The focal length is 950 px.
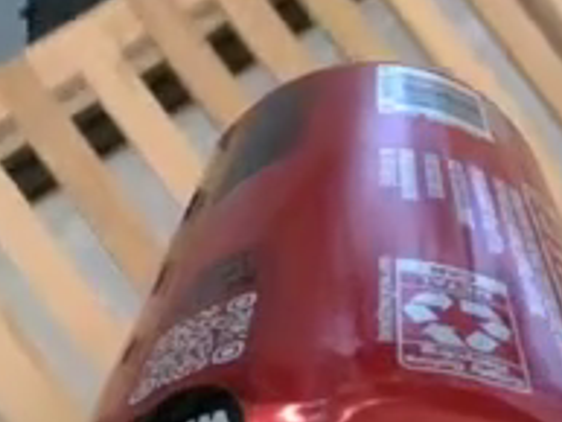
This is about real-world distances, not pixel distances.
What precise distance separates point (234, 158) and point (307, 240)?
33 millimetres

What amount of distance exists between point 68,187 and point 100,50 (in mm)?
47

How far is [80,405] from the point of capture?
27.5cm

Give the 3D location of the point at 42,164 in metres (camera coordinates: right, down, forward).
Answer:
(-0.075, -0.014, 0.294)

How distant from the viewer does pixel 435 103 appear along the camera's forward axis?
0.120m

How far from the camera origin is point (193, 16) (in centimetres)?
32.2

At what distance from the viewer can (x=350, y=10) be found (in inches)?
13.24

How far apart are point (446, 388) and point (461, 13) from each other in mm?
296

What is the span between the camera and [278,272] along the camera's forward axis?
8.8cm

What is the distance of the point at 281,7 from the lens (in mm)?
337

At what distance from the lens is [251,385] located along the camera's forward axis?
74mm

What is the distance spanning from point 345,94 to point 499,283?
4.3 cm

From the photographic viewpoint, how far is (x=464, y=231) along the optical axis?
93 mm

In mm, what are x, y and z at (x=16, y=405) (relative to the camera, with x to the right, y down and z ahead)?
(-78, 57, 268)

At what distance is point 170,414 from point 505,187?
50 millimetres

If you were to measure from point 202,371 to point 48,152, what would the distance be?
22.6 cm

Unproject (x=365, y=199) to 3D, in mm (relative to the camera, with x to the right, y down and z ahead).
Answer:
(8, -1, 97)

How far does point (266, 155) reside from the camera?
11.4cm
